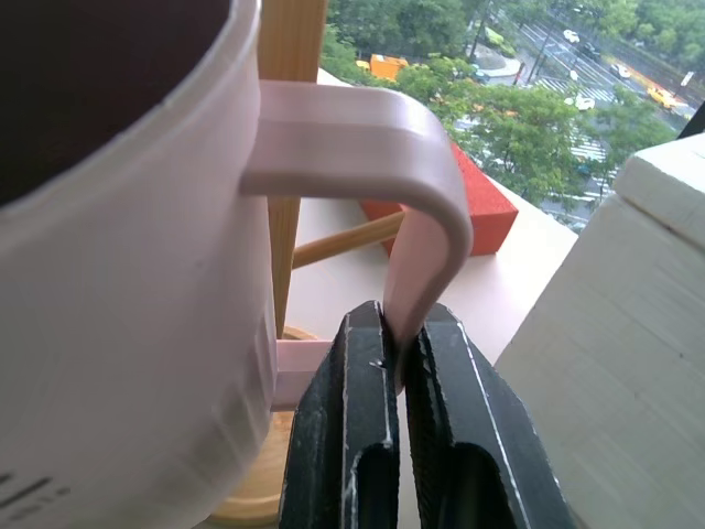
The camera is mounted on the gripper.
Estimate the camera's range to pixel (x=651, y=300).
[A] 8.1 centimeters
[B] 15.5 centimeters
B
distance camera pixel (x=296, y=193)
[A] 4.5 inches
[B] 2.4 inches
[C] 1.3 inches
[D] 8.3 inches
B
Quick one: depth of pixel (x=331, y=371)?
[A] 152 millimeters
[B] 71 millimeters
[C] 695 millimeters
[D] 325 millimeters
B
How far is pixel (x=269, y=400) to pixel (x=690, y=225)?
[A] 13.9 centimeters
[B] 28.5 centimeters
A
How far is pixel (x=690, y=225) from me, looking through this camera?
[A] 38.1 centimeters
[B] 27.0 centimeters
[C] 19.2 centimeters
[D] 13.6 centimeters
D
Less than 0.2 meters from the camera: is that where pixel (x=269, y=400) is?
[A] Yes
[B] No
A
